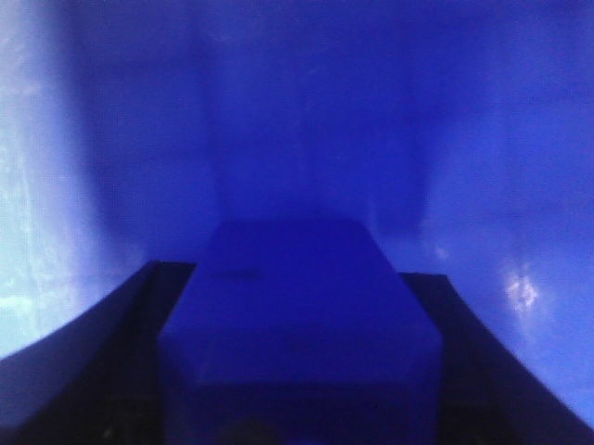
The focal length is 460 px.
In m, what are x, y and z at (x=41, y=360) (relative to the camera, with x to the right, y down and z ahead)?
(-0.037, 0.024, 0.071)

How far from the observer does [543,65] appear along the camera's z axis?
0.127m

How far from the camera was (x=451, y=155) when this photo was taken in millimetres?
137

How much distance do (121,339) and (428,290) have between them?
62mm

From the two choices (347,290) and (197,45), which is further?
(197,45)

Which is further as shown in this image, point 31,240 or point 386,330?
point 31,240

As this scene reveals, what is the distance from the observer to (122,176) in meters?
0.140

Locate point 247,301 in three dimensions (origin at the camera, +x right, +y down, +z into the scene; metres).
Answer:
(-0.007, 0.017, 0.078)

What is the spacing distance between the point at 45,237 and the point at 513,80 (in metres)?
0.145

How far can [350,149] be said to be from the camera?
13.8 cm

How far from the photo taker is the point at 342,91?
13.5 cm

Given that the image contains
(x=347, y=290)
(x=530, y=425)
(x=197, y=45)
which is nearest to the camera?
(x=530, y=425)

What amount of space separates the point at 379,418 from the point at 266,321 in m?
0.021

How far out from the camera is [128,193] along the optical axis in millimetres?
141

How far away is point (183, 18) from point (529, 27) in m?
0.095

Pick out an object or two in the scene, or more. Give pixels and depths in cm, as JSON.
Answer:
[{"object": "blue rectangular plastic block", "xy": [297, 316], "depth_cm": 7.3}]

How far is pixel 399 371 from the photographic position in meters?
0.066

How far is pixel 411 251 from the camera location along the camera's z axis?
141 mm
